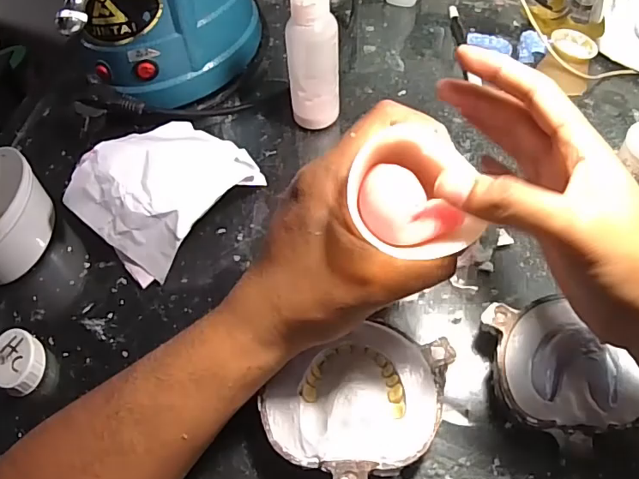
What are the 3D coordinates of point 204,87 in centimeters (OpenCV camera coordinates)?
(-10.3, -13.0, 43.6)

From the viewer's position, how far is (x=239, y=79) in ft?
1.49

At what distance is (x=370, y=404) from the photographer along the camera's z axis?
0.27m

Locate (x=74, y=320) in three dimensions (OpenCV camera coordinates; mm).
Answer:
(-181, 51, 350)

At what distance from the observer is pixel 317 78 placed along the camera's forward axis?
1.251ft

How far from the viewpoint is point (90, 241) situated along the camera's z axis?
0.39 meters

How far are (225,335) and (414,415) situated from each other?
110 mm

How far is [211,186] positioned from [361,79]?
0.18 metres

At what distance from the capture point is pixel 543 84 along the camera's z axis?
9.28 inches

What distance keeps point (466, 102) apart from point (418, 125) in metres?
0.06

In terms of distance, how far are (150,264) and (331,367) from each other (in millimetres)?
150

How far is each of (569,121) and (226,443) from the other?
0.26m

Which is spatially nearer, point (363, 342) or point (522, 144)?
point (522, 144)

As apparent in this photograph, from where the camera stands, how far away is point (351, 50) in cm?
48.0

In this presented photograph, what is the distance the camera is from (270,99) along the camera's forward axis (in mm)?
452

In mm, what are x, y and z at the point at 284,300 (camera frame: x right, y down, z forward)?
(-16, 28, 245)

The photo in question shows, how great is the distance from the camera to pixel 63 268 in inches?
14.78

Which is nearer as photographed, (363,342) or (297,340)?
(297,340)

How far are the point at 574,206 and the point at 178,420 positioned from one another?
0.20m

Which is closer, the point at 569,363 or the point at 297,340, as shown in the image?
the point at 297,340

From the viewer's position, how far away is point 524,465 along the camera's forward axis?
0.890 ft
